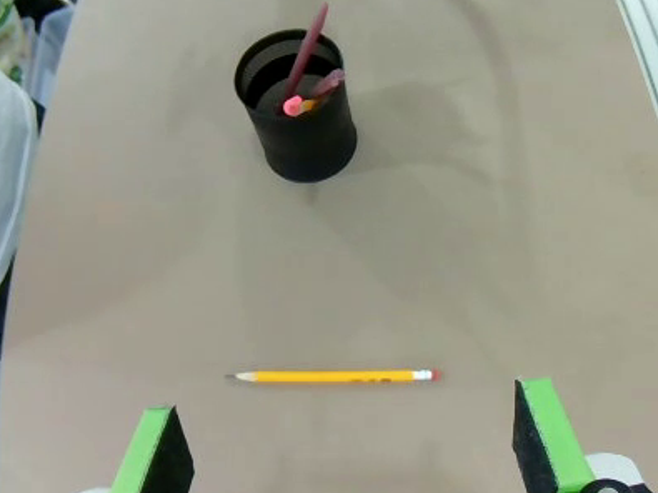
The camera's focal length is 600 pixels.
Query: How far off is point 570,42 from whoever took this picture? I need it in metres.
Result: 0.528 metres
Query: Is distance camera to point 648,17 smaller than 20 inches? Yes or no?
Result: No
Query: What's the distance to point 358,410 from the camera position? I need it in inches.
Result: 17.1 inches
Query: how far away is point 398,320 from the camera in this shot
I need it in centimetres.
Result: 45.7 centimetres
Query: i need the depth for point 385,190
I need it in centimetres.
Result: 49.7 centimetres
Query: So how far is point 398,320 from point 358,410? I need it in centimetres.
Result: 7.5 centimetres
